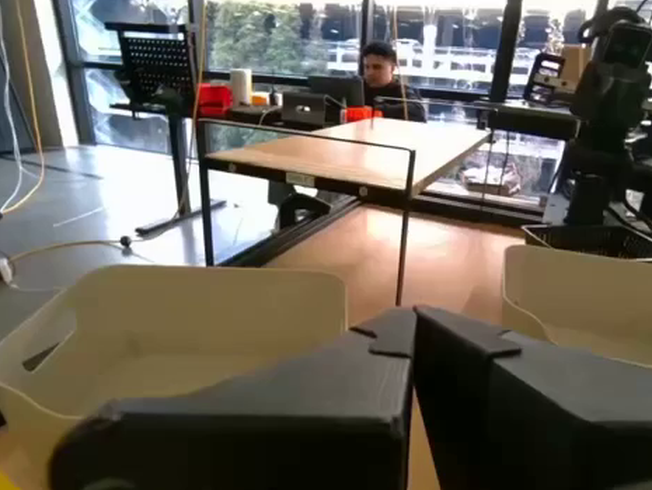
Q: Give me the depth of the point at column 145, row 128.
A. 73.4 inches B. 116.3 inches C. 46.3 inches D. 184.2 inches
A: D
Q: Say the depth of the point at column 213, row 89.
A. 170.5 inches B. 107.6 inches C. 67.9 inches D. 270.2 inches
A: B
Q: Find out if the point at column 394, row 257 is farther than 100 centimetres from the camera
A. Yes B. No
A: B
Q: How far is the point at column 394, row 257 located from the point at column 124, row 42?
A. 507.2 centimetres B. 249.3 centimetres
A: B
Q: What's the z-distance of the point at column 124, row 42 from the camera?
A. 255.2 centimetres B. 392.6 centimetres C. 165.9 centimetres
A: A
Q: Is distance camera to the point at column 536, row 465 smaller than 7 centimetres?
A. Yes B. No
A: A
